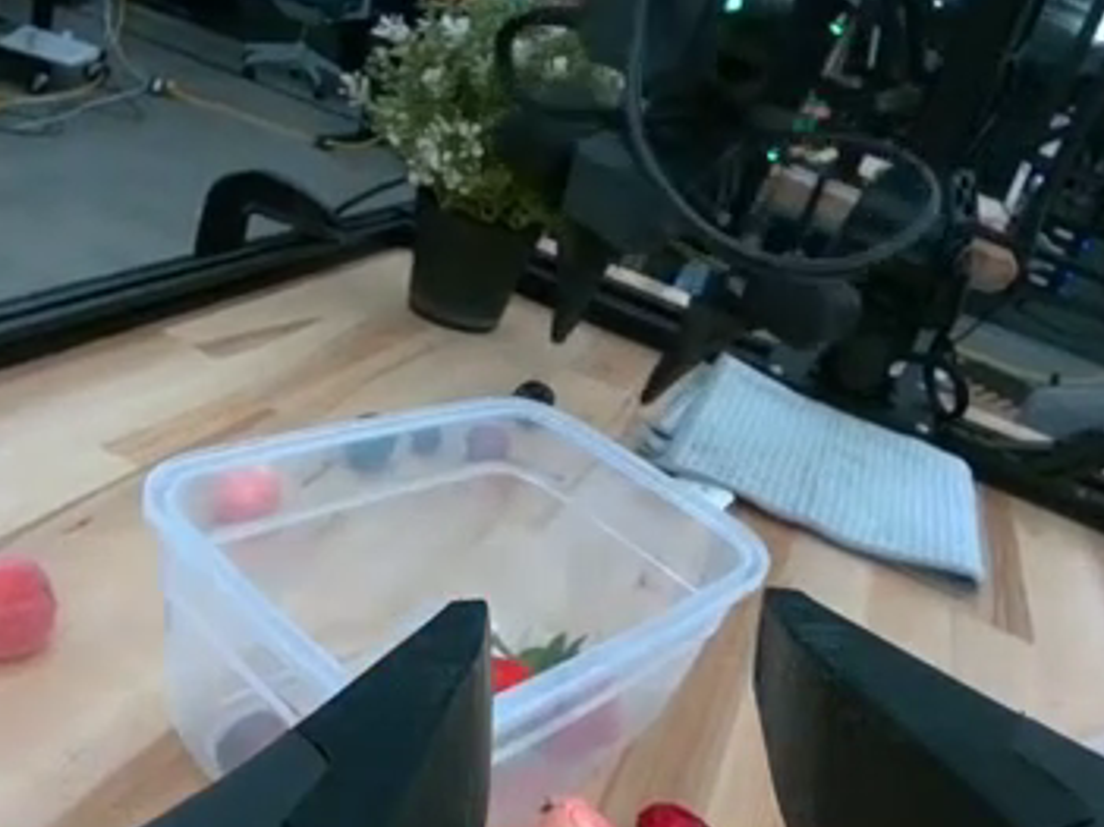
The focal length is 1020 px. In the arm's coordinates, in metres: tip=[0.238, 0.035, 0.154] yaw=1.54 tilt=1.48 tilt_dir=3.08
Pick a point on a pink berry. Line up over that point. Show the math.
Pink berry: at (1, 592)
Going straight down, the gripper lands: below the image
Error right in the image ≈ -0.128 m
Error up in the image ≈ 0.165 m
Image right, in the arm's axes = (cos(yaw), sin(yaw)) = (cos(1.54), sin(1.54)) = (0.031, 1.000)
Image up, in the arm's axes = (-sin(yaw), cos(yaw)) = (-1.000, 0.031)
Move = error right × image right + error up × image up = -0.128 × (0.031, 1.000) + 0.165 × (-1.000, 0.031) = (-0.169, -0.123) m
Target = tip + move = (0.238, 0.035) + (-0.169, -0.123) = (0.069, -0.088) m
Length of the move = √((-0.169)² + (-0.123)²) = 0.209 m
Lined up before moving (within 0.02 m)? 0.209 ≥ 0.02, so no
